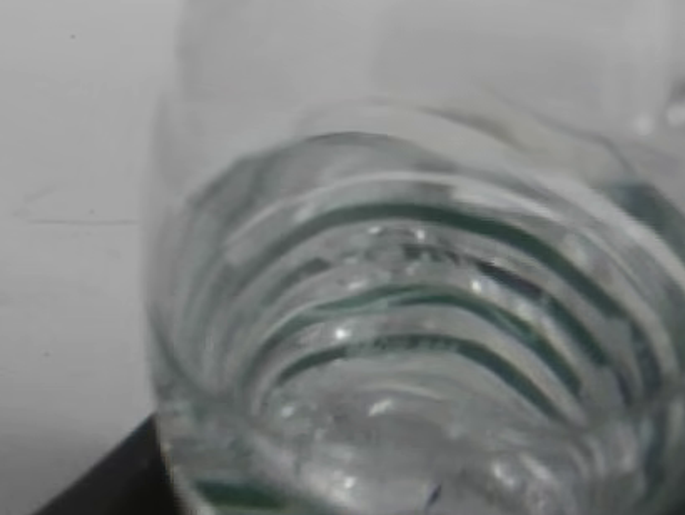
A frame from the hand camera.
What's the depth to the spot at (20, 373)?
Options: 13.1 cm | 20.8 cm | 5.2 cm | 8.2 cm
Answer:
20.8 cm
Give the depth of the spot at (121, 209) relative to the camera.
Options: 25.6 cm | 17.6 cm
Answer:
25.6 cm
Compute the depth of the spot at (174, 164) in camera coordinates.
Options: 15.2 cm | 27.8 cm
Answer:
27.8 cm
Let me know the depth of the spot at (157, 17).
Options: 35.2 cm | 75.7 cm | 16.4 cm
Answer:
35.2 cm
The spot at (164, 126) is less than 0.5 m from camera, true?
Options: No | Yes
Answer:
Yes
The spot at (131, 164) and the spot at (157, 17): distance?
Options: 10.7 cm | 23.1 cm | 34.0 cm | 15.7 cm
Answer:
10.7 cm
